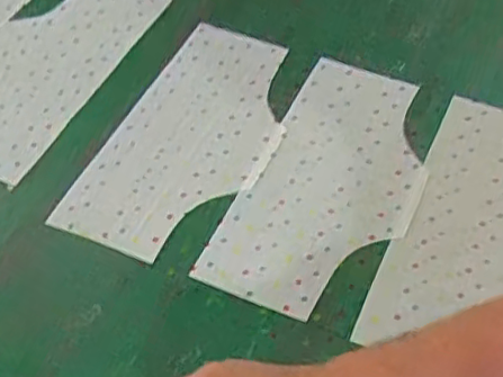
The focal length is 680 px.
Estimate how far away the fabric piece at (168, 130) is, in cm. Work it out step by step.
Edge pixels: (270, 43), (111, 247)
Actual size ≈ 27.8 cm
Apparent size = √((270 − 111)² + (247 − 43)²) = 259 px
Depth = focal length × actual size / apparent size = 680 × 27.8 / 259 = 73.0 cm
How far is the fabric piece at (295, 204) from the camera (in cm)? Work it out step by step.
Edge pixels: (400, 81), (264, 306)
Actual size ≈ 26.9 cm
Apparent size = √((400 − 264)² + (306 − 81)²) = 263 px
Depth = focal length × actual size / apparent size = 680 × 26.9 / 263 = 69.6 cm
